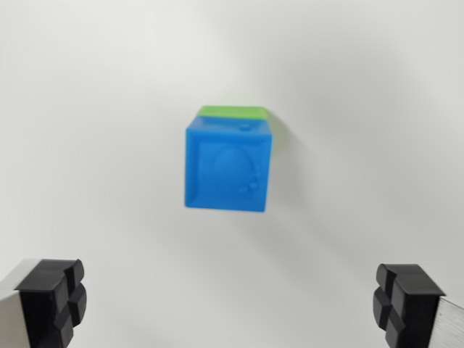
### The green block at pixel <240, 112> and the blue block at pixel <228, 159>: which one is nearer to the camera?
the blue block

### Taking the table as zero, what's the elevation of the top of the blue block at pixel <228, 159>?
roughly 108 millimetres

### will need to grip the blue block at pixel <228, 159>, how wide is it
roughly 53 millimetres

